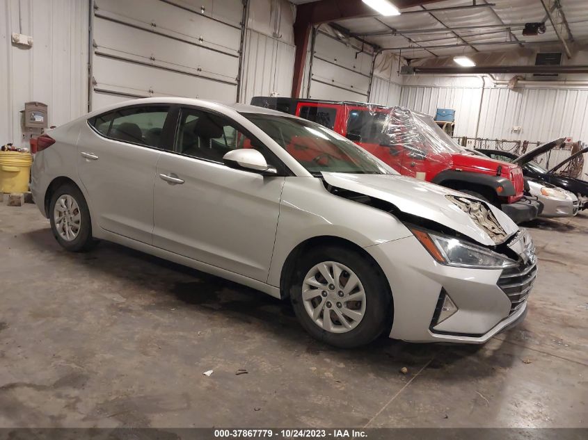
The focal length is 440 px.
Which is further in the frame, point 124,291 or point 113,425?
point 124,291

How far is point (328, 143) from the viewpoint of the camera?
3447mm

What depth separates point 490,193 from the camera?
20.6 feet

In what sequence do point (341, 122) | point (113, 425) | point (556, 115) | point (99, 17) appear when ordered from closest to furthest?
point (113, 425) < point (341, 122) < point (99, 17) < point (556, 115)

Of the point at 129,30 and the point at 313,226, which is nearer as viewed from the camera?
the point at 313,226

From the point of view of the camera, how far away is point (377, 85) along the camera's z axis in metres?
15.2

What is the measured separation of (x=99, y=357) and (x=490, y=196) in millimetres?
5653

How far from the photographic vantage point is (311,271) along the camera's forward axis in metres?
2.60

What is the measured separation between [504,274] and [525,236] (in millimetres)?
730

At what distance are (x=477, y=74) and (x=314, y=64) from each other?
6099 mm

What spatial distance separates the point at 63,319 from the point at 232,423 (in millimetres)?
1434

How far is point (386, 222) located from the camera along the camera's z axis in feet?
7.82

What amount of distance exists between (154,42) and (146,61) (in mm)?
414

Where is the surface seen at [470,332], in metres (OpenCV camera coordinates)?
(0.95, 0.61, 2.35)

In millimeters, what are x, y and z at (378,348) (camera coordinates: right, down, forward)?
(523, 794, 2693)

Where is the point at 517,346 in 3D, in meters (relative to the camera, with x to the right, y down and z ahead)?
(1.50, 0.85, 2.94)

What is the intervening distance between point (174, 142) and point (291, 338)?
164cm

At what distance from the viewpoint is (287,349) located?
2.59m

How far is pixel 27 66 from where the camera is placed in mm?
6719

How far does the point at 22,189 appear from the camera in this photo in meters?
6.52

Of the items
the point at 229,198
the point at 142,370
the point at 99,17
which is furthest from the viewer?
the point at 99,17

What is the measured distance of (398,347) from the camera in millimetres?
2736

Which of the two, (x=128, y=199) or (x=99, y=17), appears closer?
(x=128, y=199)
